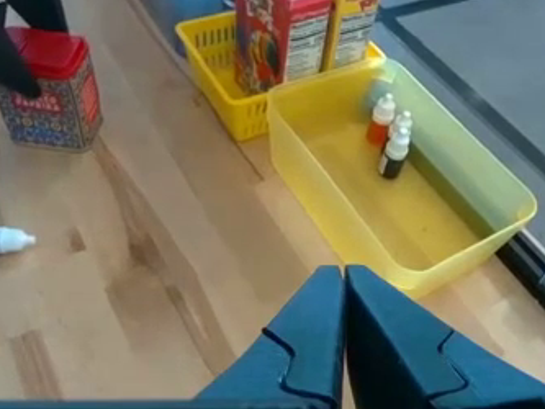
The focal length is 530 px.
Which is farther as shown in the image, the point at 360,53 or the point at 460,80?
the point at 460,80

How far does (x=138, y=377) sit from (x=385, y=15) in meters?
2.063

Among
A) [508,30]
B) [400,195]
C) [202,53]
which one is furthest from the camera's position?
[508,30]

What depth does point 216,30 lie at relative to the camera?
471mm

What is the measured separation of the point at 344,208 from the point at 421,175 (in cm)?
12.6

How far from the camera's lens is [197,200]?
41.4 cm

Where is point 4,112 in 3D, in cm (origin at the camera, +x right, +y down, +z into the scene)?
(-20.0, -6.9, 40.6)

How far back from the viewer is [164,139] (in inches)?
17.74

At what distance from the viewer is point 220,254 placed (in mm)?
385

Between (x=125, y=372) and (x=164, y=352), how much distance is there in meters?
0.025

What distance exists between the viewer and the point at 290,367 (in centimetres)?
6.5

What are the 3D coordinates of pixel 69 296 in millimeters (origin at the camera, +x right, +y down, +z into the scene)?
(-132, 61, 355)

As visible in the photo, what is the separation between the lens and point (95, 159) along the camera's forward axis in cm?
43.0

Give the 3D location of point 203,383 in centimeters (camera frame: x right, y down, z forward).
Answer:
(-4.1, 10.9, 32.7)

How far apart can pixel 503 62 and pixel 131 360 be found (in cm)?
203.4

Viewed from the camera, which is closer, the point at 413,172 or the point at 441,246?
the point at 441,246

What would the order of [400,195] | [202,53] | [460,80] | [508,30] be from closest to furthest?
[400,195], [202,53], [460,80], [508,30]

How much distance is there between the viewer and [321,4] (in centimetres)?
38.4

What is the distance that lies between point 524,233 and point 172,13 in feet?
1.153

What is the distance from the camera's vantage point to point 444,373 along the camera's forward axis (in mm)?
63

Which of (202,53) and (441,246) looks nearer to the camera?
(441,246)

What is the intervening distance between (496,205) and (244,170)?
19.8 cm

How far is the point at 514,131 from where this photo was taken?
1.756 m
